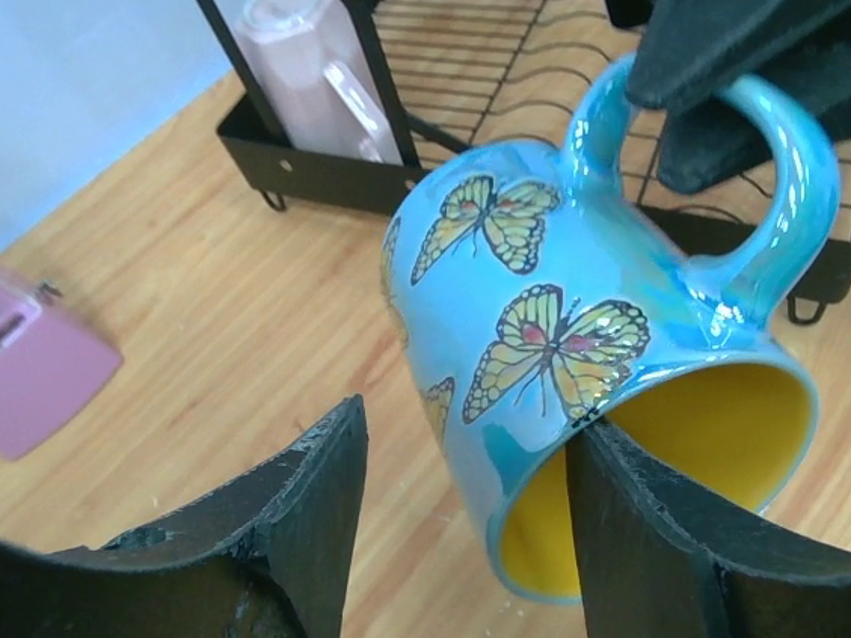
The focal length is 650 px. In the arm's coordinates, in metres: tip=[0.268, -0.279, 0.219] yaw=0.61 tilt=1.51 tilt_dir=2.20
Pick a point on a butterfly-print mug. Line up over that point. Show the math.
Butterfly-print mug: pixel (571, 325)
Where the gripper would land: (467, 414)
Error right in the image ~ 0.026 m
Error up in the image ~ 0.009 m
Image right, in the arm's axes = (cos(yaw), sin(yaw)) = (cos(0.61), sin(0.61)) = (0.820, 0.573)
Image up, in the arm's axes = (-sin(yaw), cos(yaw)) = (-0.573, 0.820)
Move = error right * image right + error up * image up = 0.026 * (0.820, 0.573) + 0.009 * (-0.573, 0.820) = (0.016, 0.022) m
Goal = tip + move = (0.268, -0.279) + (0.016, 0.022) = (0.284, -0.257) m
Length of the move = sqrt(0.016**2 + 0.022**2) = 0.027 m
Already lined up (within 0.02 m)? 0.027 >= 0.02, so no
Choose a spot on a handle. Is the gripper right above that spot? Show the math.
Handle: pixel (356, 98)
Where the gripper would land: (467, 414)
Error right in the image ~ -0.091 m
Error up in the image ~ 0.268 m
Image right, in the arm's axes = (cos(yaw), sin(yaw)) = (cos(0.61), sin(0.61)) = (0.820, 0.573)
Image up, in the arm's axes = (-sin(yaw), cos(yaw)) = (-0.573, 0.820)
Move = error right * image right + error up * image up = -0.091 * (0.820, 0.573) + 0.268 * (-0.573, 0.820) = (-0.228, 0.168) m
Goal = tip + move = (0.268, -0.279) + (-0.228, 0.168) = (0.040, -0.111) m
Length of the move = sqrt((-0.228)**2 + 0.168**2) = 0.283 m
Lined up (within 0.02 m)? 0.283 >= 0.02, so no
